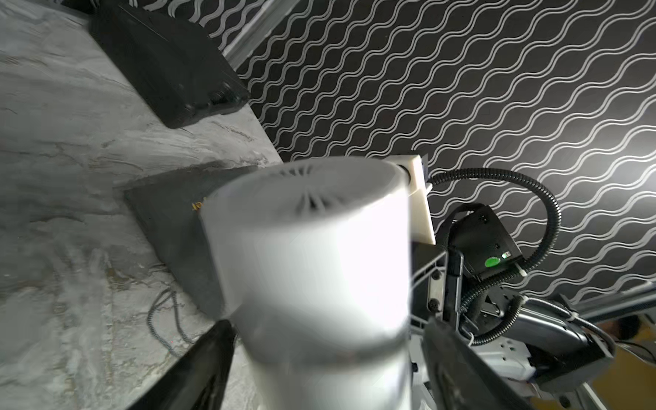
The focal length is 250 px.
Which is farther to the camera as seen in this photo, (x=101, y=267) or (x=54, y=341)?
(x=101, y=267)

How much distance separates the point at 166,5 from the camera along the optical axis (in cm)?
50.4

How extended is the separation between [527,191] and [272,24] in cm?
78.4

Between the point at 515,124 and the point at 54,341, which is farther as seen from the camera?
the point at 515,124

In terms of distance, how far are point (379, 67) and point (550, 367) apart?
0.624m

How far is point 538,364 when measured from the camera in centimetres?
30.7

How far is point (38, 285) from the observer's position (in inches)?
9.21

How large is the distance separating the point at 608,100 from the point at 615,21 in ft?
0.452

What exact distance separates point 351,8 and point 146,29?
46.5 cm

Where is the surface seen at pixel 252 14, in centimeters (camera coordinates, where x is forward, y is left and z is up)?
(66.1, 20.6, 48.7)

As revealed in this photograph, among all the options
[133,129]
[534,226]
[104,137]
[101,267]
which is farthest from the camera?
[534,226]

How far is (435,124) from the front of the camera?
24.04 inches

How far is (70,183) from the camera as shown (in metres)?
0.286

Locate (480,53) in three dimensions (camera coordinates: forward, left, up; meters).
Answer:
(0.544, -0.348, 0.322)

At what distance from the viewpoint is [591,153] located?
0.521 metres

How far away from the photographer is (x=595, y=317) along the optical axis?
1.925 feet

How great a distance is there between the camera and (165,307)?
1.025 feet

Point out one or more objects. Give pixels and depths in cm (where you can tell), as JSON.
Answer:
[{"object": "barrel", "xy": [312, 253]}, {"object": "grey pouch", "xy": [167, 214], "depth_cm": 33.4}]
